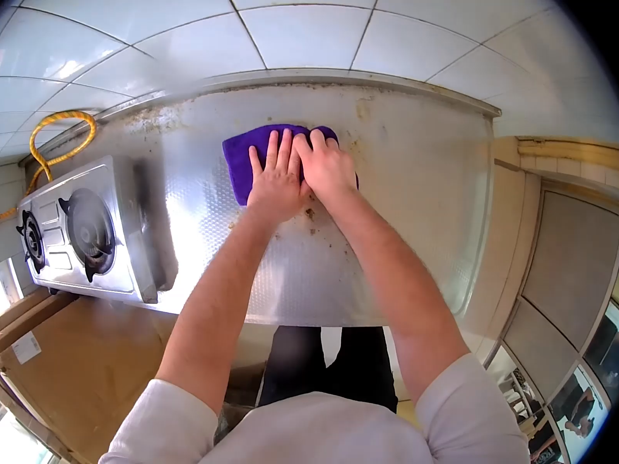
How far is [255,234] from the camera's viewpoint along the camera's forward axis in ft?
1.130

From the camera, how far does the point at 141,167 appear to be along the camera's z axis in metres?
0.443

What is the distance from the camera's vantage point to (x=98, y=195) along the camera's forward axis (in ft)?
1.189

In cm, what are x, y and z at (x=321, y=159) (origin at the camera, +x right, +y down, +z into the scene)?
(2.1, -12.2, 38.7)

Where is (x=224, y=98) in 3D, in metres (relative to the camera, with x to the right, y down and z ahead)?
(-0.164, -0.275, 0.408)

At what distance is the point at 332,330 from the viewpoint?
968 millimetres

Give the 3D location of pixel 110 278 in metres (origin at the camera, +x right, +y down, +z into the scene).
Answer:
(-0.486, 0.109, 0.425)

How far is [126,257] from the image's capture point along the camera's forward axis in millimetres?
411

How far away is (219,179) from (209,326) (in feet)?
1.032

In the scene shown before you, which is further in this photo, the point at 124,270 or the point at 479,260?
the point at 479,260

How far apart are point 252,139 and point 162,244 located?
12.84 inches

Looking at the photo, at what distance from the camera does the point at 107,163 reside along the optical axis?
34.2 centimetres

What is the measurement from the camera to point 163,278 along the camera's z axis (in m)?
0.526

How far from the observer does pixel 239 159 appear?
432 mm

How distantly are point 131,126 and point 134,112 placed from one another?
3.7 centimetres

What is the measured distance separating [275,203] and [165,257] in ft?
1.087

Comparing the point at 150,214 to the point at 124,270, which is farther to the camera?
the point at 150,214

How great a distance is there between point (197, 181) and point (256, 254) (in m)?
0.244

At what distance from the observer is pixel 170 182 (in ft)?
1.491

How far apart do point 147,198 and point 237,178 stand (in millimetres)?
238
